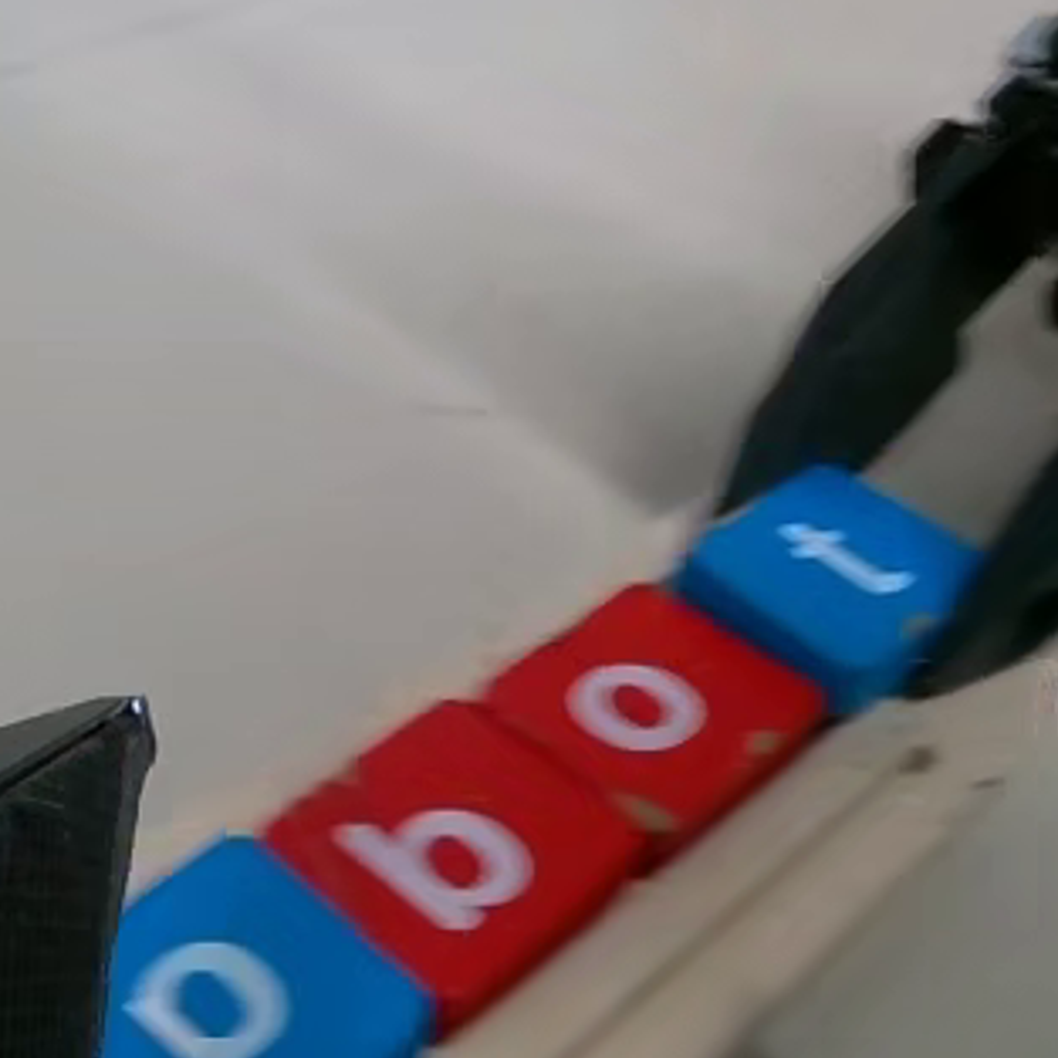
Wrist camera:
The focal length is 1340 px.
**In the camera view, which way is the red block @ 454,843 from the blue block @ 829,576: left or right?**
left

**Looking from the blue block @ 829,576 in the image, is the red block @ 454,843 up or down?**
down

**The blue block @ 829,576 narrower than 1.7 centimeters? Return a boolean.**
false

